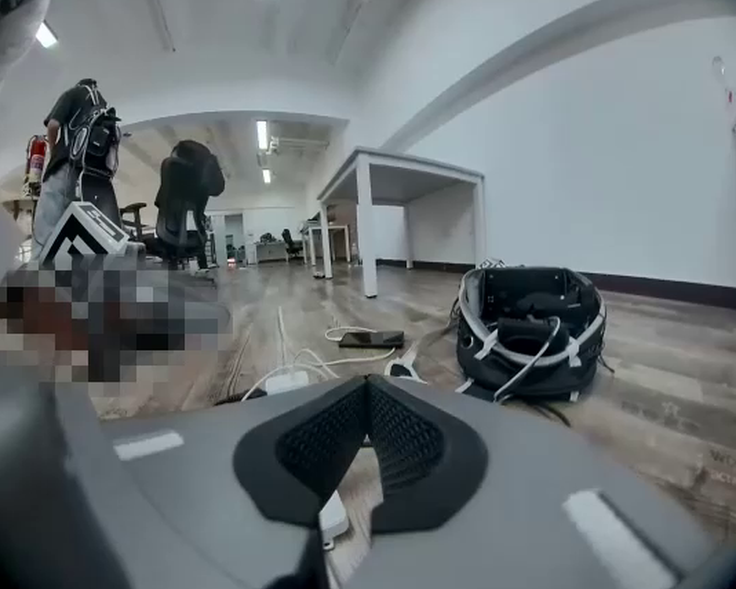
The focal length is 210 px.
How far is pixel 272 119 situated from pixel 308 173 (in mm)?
3760

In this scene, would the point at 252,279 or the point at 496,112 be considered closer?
the point at 496,112

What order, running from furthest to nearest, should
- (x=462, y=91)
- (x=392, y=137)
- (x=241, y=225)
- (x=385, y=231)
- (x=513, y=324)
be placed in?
(x=241, y=225)
(x=385, y=231)
(x=392, y=137)
(x=462, y=91)
(x=513, y=324)

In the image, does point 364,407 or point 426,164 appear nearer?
point 364,407

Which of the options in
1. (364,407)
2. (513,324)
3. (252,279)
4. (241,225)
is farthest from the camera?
(241,225)

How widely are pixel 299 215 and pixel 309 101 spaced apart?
3.94 metres

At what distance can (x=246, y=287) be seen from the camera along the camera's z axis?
65.50 inches

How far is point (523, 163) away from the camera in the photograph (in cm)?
96.4

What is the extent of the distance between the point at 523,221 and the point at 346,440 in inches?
59.31

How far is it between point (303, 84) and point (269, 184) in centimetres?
393.7

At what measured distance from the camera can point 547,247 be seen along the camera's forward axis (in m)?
0.98

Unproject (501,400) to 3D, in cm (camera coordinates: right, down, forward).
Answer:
(19.8, 16.4, 26.6)

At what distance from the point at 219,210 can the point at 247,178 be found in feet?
4.01

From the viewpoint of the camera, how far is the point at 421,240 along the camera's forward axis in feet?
6.74

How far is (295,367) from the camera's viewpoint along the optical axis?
0.44 meters

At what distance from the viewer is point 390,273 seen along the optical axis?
6.332 feet

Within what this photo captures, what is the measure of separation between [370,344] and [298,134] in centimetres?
509.3

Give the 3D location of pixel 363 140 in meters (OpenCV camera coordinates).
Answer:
(-0.079, -2.163, 2.457)

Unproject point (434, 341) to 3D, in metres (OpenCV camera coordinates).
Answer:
(0.173, 0.124, 0.523)

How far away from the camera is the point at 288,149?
166.93 inches

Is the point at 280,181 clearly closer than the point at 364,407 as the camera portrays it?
No

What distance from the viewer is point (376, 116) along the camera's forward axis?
2032mm

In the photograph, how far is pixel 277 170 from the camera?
17.375 ft
